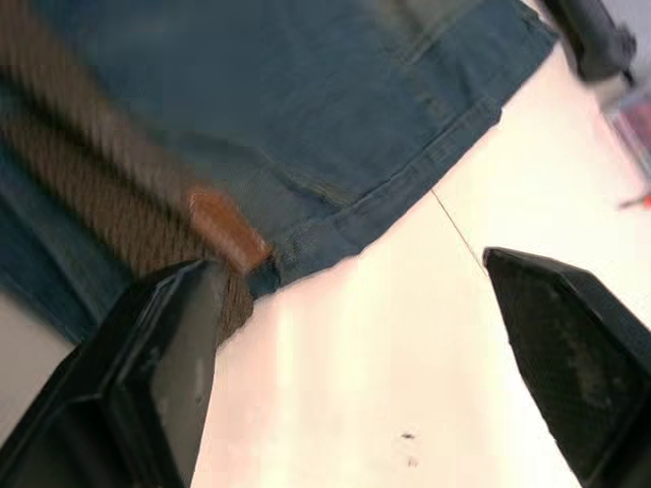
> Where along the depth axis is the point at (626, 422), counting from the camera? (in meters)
0.058 m
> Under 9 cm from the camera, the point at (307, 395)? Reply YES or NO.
NO
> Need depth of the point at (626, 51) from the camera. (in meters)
0.429 m
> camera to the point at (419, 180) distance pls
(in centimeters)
26.8 cm
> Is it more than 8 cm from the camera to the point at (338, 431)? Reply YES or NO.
YES
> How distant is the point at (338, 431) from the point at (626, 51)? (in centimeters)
49.8 cm
